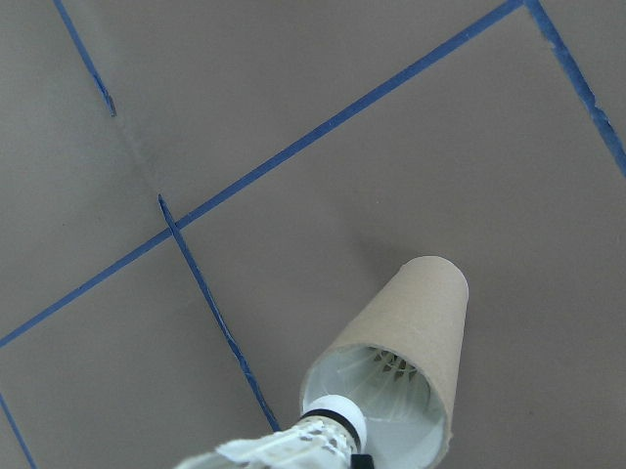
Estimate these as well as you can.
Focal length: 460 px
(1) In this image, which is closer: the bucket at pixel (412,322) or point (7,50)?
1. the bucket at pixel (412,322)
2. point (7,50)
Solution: 1. the bucket at pixel (412,322)
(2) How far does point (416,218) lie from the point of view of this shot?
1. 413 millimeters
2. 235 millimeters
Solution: 1. 413 millimeters
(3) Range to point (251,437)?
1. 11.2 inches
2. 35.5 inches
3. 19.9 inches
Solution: 3. 19.9 inches
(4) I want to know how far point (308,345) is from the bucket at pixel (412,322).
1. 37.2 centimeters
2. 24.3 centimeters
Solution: 2. 24.3 centimeters
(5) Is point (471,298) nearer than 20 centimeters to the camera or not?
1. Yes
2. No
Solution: 2. No
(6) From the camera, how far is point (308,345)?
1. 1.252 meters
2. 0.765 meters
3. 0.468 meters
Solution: 3. 0.468 meters
